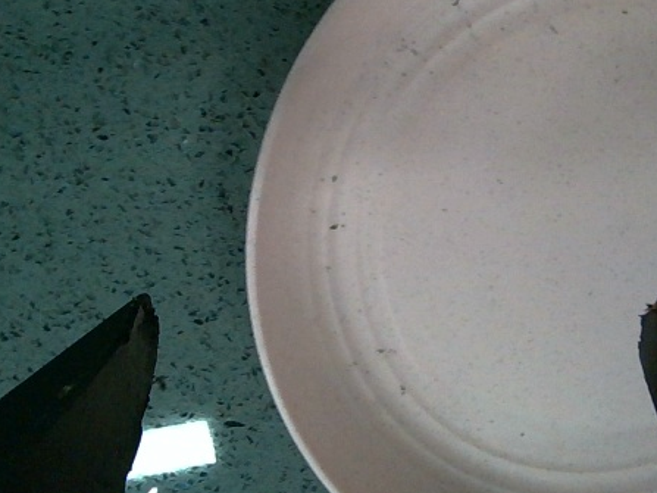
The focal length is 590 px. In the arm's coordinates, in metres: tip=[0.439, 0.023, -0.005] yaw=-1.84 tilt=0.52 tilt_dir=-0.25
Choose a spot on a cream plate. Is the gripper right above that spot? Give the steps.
Cream plate: pixel (543, 125)
Going straight down, the gripper lands at: (372, 263)
Offset right in the image ≈ 0.051 m
Offset up in the image ≈ 0.043 m
Image right, in the arm's axes = (cos(yaw), sin(yaw)) = (cos(-1.84), sin(-1.84)) = (-0.266, -0.964)
Image up, in the arm's axes = (-sin(yaw), cos(yaw)) = (0.964, -0.266)
Move = offset right × image right + offset up × image up = 0.051 × (-0.266, -0.964) + 0.043 × (0.964, -0.266) = (0.028, -0.061) m
Goal = tip + move = (0.439, 0.023) + (0.028, -0.061) = (0.467, -0.038) m
Length of the move = √(0.028² + (-0.061)²) = 0.067 m
Lined up (within 0.02 m)? 0.067 ≥ 0.02, so no
